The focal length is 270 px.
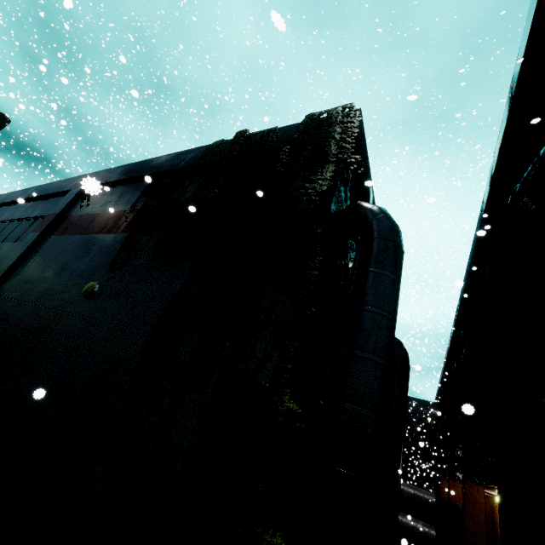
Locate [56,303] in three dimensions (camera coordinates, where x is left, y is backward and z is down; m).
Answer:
(5.68, -7.17, 0.82)

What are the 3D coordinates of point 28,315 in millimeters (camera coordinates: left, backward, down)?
(6631, -7406, 1169)

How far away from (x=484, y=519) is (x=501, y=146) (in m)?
19.4

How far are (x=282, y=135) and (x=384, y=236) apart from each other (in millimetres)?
3728

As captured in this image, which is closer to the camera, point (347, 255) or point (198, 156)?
point (347, 255)

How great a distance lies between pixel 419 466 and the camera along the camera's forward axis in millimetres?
43781

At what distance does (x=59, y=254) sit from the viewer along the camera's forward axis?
351 inches

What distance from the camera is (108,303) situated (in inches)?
246

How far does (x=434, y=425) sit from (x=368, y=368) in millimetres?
29793

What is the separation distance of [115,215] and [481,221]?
15.2 metres

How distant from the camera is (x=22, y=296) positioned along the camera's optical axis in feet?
26.9

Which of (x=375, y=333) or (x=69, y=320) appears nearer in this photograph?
(x=375, y=333)

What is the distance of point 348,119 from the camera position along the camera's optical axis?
239 inches

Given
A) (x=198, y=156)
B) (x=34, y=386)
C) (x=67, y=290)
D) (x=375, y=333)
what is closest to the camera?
(x=375, y=333)

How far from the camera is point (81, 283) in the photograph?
7238 mm

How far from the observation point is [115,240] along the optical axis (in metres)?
7.88

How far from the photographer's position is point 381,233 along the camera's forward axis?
5.66 metres

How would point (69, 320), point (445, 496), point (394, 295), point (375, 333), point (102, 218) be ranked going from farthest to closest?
1. point (445, 496)
2. point (102, 218)
3. point (69, 320)
4. point (394, 295)
5. point (375, 333)

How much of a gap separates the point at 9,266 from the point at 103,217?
3.83 meters

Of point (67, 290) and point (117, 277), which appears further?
point (67, 290)

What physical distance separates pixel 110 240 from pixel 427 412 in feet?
200

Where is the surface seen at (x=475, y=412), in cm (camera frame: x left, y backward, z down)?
(-1259, -1689, 868)

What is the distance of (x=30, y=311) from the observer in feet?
24.6
